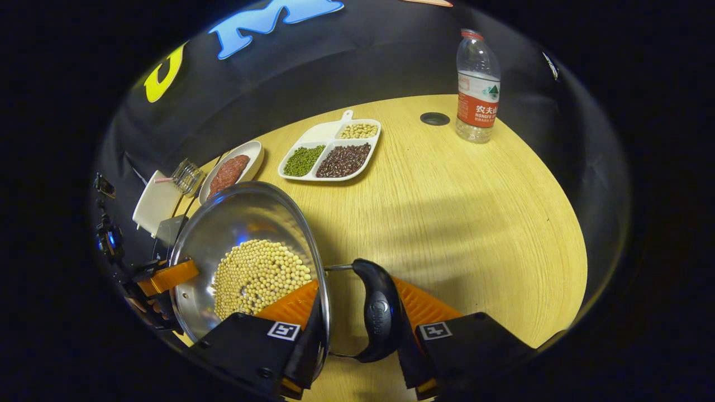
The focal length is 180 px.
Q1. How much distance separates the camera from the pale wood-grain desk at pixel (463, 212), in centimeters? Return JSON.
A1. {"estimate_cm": 16.5}

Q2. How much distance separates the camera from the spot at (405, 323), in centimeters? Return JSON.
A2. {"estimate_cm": 7.3}

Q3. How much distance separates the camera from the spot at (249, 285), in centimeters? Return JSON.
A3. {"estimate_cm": 17.2}

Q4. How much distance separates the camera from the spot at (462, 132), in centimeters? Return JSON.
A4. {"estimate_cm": 21.7}

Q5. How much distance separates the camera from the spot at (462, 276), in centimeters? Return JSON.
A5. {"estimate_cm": 12.9}

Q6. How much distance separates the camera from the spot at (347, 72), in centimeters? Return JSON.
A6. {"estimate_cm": 31.0}

